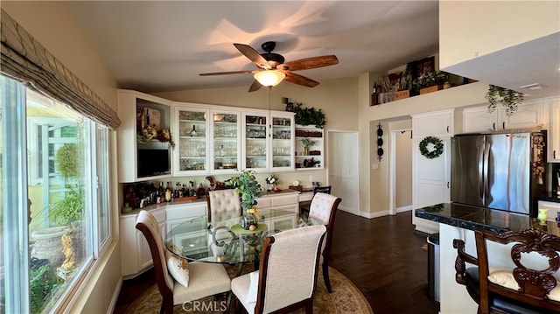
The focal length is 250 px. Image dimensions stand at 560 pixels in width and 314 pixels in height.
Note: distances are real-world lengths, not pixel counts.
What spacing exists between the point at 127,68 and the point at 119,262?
7.16ft

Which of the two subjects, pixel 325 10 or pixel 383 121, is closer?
pixel 325 10

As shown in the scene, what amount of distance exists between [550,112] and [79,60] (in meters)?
5.16

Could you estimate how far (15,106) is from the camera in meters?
1.08

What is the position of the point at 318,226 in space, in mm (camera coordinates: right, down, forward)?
(274, 505, 1774)

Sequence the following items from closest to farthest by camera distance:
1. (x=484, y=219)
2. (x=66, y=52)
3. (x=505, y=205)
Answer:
(x=66, y=52), (x=484, y=219), (x=505, y=205)

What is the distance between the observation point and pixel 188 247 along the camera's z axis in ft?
7.27

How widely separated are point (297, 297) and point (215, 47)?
2355mm

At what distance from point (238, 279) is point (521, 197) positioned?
12.1 feet

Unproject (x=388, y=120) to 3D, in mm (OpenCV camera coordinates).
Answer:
(2417, -822, 5504)

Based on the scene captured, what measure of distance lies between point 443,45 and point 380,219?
4527 millimetres

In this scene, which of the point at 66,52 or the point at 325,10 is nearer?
the point at 66,52

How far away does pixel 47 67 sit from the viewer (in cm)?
104

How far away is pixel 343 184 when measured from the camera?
6.26 meters

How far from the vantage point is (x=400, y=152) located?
6.07 meters

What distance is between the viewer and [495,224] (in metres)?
1.67

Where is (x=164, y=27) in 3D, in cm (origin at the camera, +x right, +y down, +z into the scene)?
(-90, -101, 191)

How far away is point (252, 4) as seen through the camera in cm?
181

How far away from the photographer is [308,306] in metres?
1.97

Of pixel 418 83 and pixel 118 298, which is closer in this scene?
pixel 118 298

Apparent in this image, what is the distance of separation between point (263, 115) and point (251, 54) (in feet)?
7.54

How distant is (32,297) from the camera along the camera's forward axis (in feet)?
4.05

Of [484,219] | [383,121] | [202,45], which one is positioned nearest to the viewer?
[484,219]
